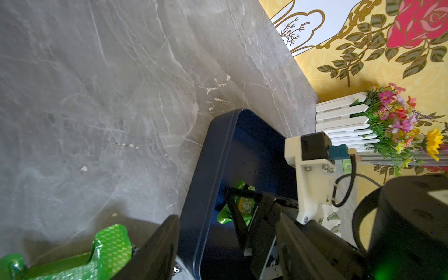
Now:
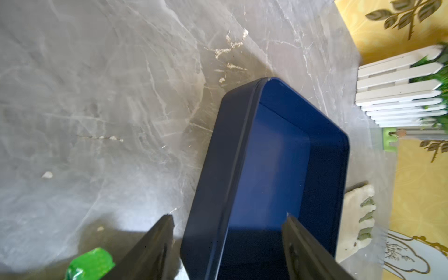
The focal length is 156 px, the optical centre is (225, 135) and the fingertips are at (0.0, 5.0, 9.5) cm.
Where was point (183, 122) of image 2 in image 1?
[181, 138]
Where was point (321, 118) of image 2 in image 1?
[283, 139]
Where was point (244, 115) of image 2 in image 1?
[226, 133]
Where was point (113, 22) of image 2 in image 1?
[139, 68]
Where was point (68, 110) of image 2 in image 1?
[104, 124]
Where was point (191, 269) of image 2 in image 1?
[182, 255]
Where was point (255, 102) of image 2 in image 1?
[233, 125]
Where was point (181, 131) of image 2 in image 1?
[179, 144]
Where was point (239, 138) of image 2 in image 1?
[223, 148]
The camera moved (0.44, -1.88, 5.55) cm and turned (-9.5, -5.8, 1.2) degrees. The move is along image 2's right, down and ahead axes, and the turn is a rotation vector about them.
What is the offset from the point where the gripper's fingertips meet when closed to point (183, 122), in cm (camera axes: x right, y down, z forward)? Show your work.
Match in image 1: (181, 138)
Lens distortion: small
Corrected for the turn = (181, 138) rotated by (9.5, 5.8, -1.2) degrees = (197, 113)
Shift in x = 197 - 183 = 14 px
Pixels from centre = 197 - 225 = -28 px
Depth = (focal length · move right - pixels from centre · move ahead) / shift = (156 · 0.44 - (-28) · 5.55) / 14 = (68.64 - (-155.4)) / 14 = 224.04 / 14 = 16.0 cm
Right of the camera = (x - centre x) · depth / focal length = (183 - 225) · 16.0 / 156 = -4.3 cm
Down from the camera = (y - centre y) · depth / focal length = (122 - 135) · 16.0 / 156 = -1.3 cm
Offset = (right, down, depth) - fingertips = (-4.3, -1.3, 16.0) - (0.0, 5.0, 9.5) = (-4.3, -6.3, 6.5) cm
Between the fingers? no
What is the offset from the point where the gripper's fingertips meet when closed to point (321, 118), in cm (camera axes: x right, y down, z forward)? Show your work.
Match in image 1: (283, 139)
Lens distortion: small
Corrected for the turn = (283, 139) rotated by (9.5, 5.8, -1.2) degrees = (302, 111)
Shift in x = 302 - 321 = -19 px
Pixels from centre = 302 - 225 = 77 px
Depth = (focal length · move right - pixels from centre · move ahead) / shift = (156 · 0.44 - 77 · 5.55) / (-19) = (68.64 - 427.35) / (-19) = -358.71 / (-19) = 18.9 cm
Right of the camera ≈ 11.7 cm
Down from the camera ≈ -1.9 cm
Offset = (right, down, depth) - fingertips = (11.7, -1.9, 18.9) - (0.0, 5.0, 9.5) = (11.7, -6.9, 9.4) cm
Between the fingers? no
